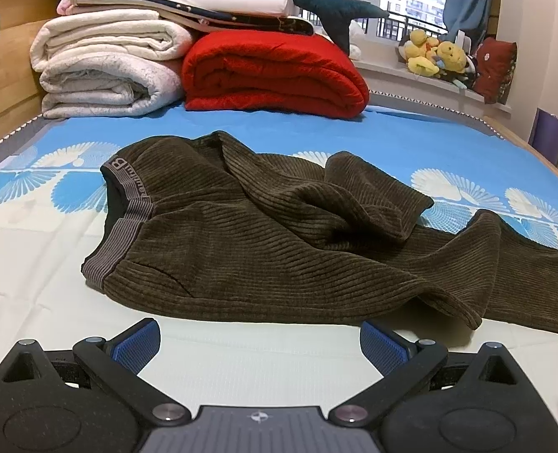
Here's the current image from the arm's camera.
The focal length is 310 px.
(1) Which sits in front relative to the camera, point [388, 394] or point [132, 47]?
Solution: point [388, 394]
(2) what is distance between the red blanket near [274, 75] and the bed sheet near [21, 260]
Use centimetres.
Solution: 78.0 cm
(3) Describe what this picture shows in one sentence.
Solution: A pair of dark brown corduroy-like pants lies on a bed with a blue and white sheet, with folded bedding and stuffed toys behind it and two black gripper parts in the foreground.
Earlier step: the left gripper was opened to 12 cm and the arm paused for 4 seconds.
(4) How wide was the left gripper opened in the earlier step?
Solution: The left gripper was opened to 12 cm.
(5) depth of point [529, 204] relative to point [175, 380], how much more
Use centimetres.
Solution: 38.6 cm
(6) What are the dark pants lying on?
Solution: The dark pants are lying on the bed.
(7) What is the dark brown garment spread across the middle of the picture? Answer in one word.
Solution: Pants
(8) I need to know which of the red blanket near [274, 75] and the bed sheet near [21, 260] is farther from the camera.
Solution: the red blanket
